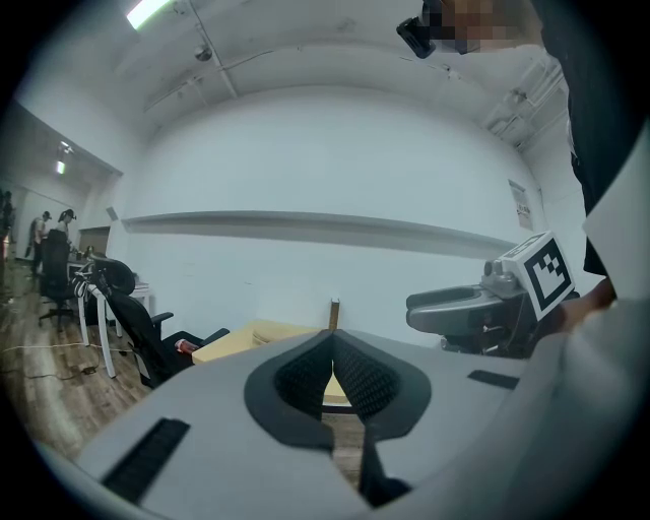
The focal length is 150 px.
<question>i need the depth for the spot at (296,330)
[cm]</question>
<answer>Roughly 91.4 centimetres from the viewpoint.</answer>
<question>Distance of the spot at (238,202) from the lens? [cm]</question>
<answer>Close to 97.0 centimetres.</answer>
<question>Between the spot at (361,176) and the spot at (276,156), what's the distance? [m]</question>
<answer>Straight line: 0.645 metres.</answer>
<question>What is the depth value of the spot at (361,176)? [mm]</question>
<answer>I'd estimate 963 millimetres.</answer>
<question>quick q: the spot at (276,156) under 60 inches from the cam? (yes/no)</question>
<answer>yes</answer>
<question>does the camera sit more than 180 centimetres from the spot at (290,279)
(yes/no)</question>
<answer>no</answer>
